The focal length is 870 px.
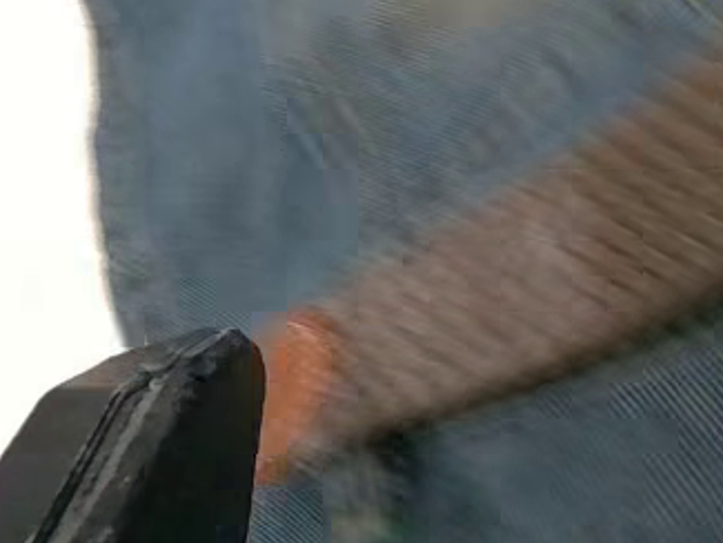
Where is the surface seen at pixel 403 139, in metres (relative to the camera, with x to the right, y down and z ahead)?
(0.008, -0.024, 0.161)

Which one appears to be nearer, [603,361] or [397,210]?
[603,361]

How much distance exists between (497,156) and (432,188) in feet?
0.05

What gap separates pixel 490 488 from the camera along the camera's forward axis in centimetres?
12.0

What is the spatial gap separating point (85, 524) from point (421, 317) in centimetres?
6.6

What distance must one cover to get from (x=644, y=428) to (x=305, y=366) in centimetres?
5.2

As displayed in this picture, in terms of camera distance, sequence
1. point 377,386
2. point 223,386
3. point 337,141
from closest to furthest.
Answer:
point 223,386
point 377,386
point 337,141

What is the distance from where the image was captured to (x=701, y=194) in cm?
10.2

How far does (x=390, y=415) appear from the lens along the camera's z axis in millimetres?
126

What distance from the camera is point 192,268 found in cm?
19.6

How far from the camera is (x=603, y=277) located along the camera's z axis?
108 millimetres

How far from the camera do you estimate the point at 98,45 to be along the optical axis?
10.85 inches

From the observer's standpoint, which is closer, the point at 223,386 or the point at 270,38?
the point at 223,386

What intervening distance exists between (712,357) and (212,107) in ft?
0.48

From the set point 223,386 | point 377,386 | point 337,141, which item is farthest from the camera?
point 337,141

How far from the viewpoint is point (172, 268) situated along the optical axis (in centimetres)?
20.2

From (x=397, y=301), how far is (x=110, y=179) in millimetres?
134

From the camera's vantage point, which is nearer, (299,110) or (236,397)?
(236,397)

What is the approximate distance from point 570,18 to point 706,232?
2.18 inches

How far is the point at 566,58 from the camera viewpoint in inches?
5.48

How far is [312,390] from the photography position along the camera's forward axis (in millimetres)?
133

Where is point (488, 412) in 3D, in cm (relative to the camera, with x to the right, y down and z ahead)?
(1.8, 2.0, 12.3)

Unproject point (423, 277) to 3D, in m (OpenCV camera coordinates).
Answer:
(0.009, 0.001, 0.125)
